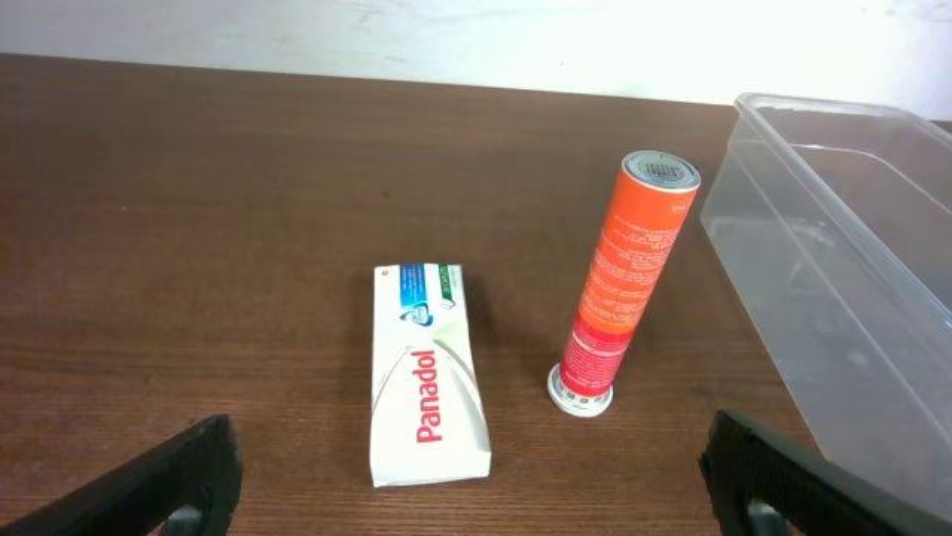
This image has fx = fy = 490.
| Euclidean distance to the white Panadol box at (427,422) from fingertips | 12.1 cm. |
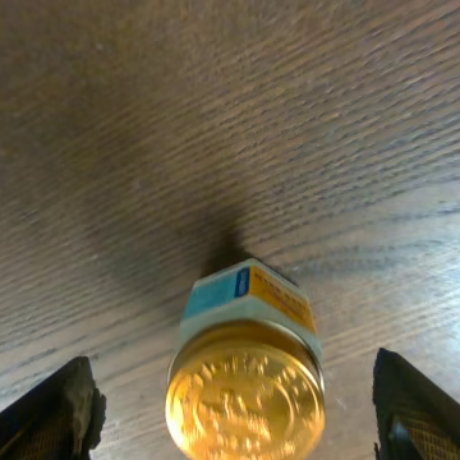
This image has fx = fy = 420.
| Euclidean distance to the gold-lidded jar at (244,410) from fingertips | 1.1 cm. |
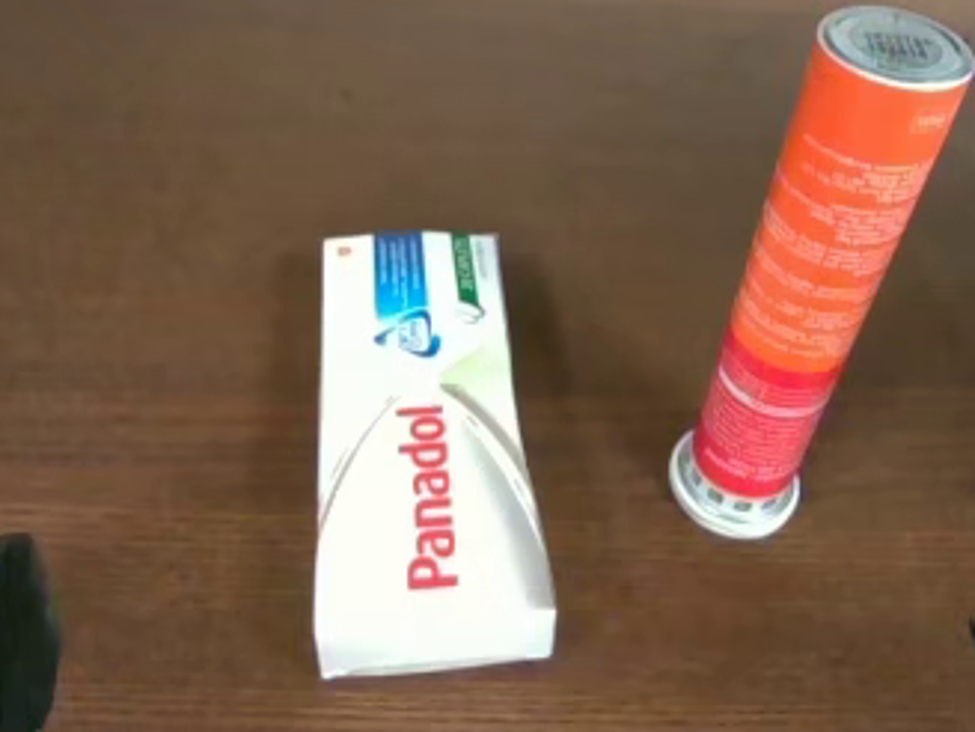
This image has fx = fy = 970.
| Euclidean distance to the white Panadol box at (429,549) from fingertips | 12.1 cm. |
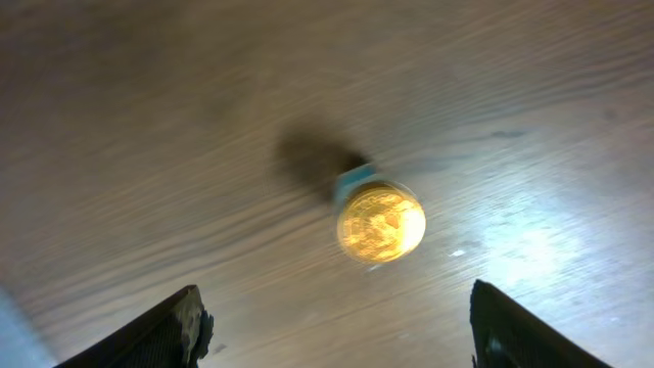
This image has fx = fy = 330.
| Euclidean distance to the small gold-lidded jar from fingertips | 7.1 cm. |
